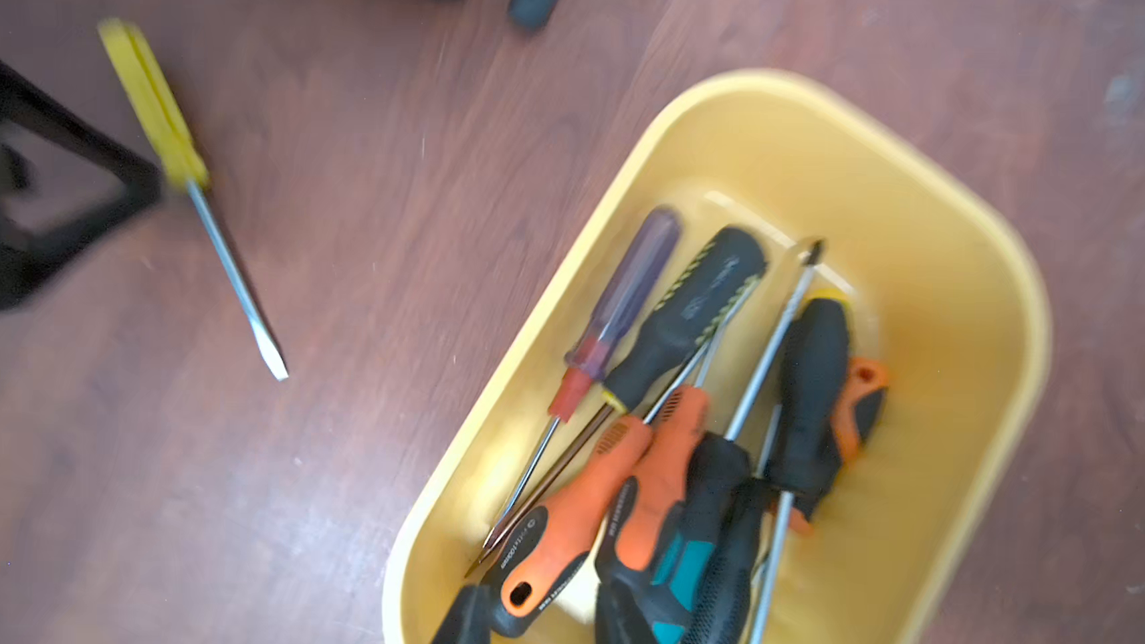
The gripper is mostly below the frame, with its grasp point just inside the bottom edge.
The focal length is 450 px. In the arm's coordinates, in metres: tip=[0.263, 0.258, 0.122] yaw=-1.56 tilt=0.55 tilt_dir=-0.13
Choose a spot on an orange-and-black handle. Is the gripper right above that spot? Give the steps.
Orange-and-black handle: pixel (566, 518)
Going straight down, the gripper lands at: (529, 497)
Gap right in the picture ≈ 0.015 m
Gap up in the picture ≈ -0.004 m
Picture right, in the arm's axes = (cos(yaw), sin(yaw)) = (cos(-1.56), sin(-1.56)) = (0.011, -1.000)
Picture up, in the arm's axes = (-sin(yaw), cos(yaw)) = (1.000, 0.011)
Move = gap right × picture right + gap up × picture up = 0.015 × (0.011, -1.000) + (-0.004) × (1.000, 0.011) = (-0.004, -0.015) m
Target = tip + move = (0.263, 0.258) + (-0.004, -0.015) = (0.259, 0.243) m
Length of the move = √((-0.004)² + (-0.015)²) = 0.016 m
Lined up (within 0.02 m)? 0.016 < 0.02, so yes
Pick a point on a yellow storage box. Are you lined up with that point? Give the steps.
Yellow storage box: pixel (913, 190)
Going straight down, the gripper lands at: (529, 497)
Gap right in the picture ≈ 0.145 m
Gap up in the picture ≈ 0.117 m
Picture right, in the arm's axes = (cos(yaw), sin(yaw)) = (cos(-1.56), sin(-1.56)) = (0.011, -1.000)
Picture up, in the arm's axes = (-sin(yaw), cos(yaw)) = (1.000, 0.011)
Move = gap right × picture right + gap up × picture up = 0.145 × (0.011, -1.000) + 0.117 × (1.000, 0.011) = (0.119, -0.144) m
Target = tip + move = (0.263, 0.258) + (0.119, -0.144) = (0.382, 0.114) m
Length of the move = √(0.119² + (-0.144)²) = 0.187 m
Lined up (within 0.02 m)? 0.187 ≥ 0.02, so no
